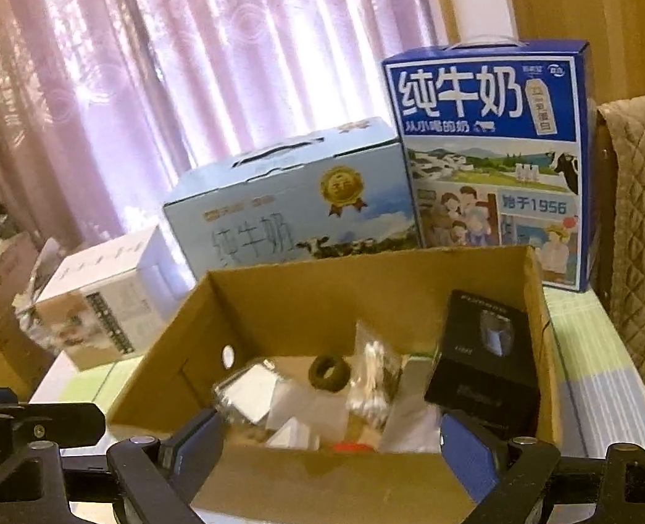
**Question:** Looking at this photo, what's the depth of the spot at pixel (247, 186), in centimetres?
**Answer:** around 48.9 cm

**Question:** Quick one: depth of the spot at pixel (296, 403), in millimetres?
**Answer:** around 414 mm

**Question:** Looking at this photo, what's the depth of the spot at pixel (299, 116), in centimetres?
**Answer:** around 141.2 cm

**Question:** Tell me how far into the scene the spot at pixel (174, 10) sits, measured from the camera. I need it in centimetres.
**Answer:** around 120.7 cm

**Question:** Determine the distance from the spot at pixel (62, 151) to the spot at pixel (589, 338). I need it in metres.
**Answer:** around 1.692 m

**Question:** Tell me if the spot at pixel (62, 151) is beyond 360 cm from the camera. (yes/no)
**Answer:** no

